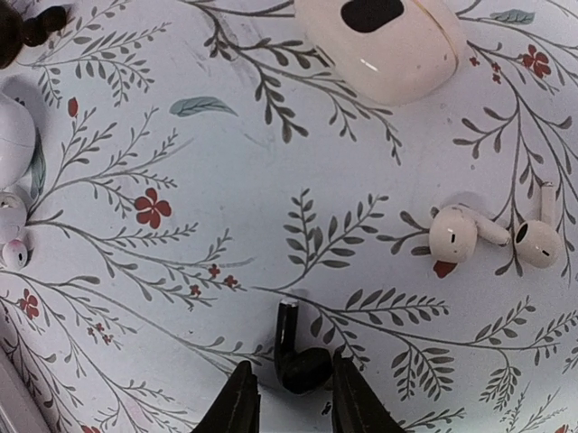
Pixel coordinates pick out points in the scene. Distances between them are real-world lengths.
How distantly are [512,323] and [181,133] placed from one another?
0.455 ft

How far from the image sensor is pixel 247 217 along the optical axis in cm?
9.7

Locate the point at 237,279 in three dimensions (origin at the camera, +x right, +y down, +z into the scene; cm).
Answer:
(-1.7, 2.1, 9.7)

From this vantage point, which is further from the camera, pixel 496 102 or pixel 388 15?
pixel 496 102

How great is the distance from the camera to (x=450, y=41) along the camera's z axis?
0.232ft

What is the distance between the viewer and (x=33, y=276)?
105mm

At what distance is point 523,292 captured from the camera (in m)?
0.089

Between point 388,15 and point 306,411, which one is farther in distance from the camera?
point 306,411

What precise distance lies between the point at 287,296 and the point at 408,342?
0.145ft

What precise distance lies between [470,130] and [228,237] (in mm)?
90

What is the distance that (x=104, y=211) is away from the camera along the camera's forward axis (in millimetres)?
101

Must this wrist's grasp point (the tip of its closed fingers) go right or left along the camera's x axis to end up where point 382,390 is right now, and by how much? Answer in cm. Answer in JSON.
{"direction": "right", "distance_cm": 3.1}

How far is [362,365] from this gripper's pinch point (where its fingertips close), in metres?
0.023

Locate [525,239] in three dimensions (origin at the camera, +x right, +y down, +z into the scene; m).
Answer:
(0.078, 0.008, 0.082)

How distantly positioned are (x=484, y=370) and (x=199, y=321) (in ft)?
0.351

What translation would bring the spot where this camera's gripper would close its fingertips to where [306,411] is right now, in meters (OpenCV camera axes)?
(0.005, 0.018, 0.002)

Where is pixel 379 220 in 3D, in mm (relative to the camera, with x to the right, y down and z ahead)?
(28, 2, 94)

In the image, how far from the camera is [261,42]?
0.319 ft

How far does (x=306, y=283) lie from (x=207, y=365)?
1.86 inches

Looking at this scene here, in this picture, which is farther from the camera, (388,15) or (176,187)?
(176,187)

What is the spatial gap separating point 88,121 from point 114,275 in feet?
0.205

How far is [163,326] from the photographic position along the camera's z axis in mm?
99

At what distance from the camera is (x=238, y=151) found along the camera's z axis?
0.319ft

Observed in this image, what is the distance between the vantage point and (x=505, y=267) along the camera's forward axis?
9.0 centimetres

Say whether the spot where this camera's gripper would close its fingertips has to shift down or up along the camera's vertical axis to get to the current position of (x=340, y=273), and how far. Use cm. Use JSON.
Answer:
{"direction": "up", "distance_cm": 3.4}
